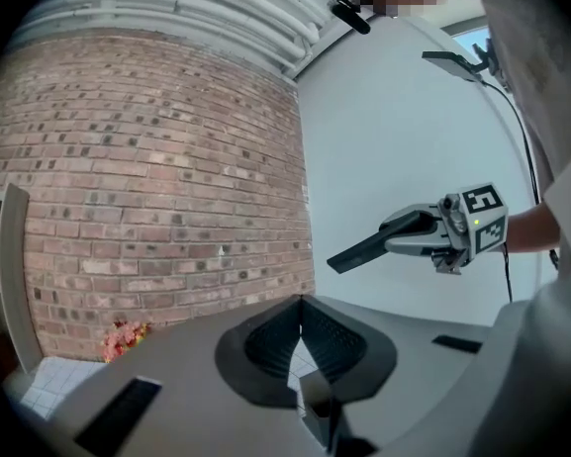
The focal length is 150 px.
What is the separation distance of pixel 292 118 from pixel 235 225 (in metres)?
0.921

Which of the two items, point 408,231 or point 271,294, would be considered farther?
point 271,294

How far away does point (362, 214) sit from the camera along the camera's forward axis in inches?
26.15

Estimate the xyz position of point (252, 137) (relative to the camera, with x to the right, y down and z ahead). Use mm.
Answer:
(-189, -501, 748)

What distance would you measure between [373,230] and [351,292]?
0.334 metres

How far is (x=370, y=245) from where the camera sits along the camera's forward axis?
8.93 inches

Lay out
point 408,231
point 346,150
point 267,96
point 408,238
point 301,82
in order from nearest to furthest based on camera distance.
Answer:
point 408,238
point 408,231
point 346,150
point 267,96
point 301,82

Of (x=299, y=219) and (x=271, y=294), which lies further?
(x=299, y=219)

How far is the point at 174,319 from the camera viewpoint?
448mm

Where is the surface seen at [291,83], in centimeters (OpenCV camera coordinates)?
(2.8, -134.7, 104.8)

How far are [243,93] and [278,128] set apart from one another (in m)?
0.324

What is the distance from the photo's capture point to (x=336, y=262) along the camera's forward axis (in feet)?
0.864

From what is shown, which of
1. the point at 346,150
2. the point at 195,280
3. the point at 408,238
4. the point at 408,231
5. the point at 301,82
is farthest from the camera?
the point at 301,82

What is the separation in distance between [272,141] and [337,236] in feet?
2.233

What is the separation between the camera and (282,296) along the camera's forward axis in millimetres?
739

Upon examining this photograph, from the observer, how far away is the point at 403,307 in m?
0.490

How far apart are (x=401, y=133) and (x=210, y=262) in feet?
3.293

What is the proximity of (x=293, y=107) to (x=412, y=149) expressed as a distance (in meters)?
0.972

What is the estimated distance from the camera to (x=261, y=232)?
719 millimetres

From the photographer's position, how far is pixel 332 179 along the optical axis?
809mm

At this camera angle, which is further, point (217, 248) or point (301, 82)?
point (301, 82)

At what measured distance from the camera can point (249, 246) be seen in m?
0.674

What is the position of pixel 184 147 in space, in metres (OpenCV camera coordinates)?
(-0.442, -0.341, 0.536)
